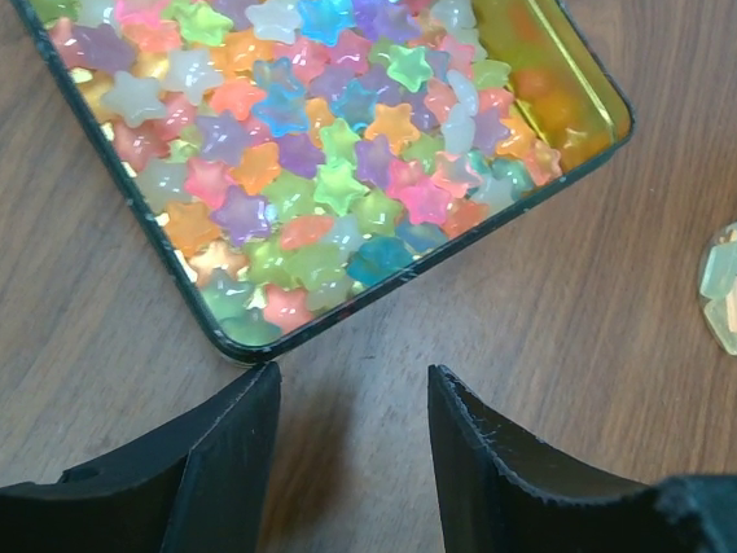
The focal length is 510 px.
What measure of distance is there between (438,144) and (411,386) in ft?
0.326

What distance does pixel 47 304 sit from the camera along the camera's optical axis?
17.4 cm

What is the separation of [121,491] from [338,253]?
136 millimetres

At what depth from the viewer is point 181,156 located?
18.4cm

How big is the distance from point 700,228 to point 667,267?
0.032 m

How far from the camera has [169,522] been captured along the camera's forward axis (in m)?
0.068

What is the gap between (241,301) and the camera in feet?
0.598

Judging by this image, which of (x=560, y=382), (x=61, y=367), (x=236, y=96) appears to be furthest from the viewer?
(x=560, y=382)

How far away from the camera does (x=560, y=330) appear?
8.63 inches

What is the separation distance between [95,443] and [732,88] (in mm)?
358

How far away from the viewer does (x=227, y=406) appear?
106mm

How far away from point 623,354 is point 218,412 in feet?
0.626

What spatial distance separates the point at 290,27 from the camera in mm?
205

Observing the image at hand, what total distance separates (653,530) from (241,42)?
20.8 centimetres

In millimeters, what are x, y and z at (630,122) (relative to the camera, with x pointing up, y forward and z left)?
(57, 185, -97)

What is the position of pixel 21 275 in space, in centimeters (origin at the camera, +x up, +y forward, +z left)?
(0.0, 17.4, 11.9)

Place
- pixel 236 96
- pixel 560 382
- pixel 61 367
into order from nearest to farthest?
pixel 61 367 < pixel 236 96 < pixel 560 382

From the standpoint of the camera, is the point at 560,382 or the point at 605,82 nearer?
the point at 605,82

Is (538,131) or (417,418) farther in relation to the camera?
(538,131)

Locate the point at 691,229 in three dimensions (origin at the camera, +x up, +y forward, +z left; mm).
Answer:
(24, 251, -164)

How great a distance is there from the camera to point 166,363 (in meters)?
0.178

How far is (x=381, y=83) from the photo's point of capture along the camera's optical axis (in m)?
0.210
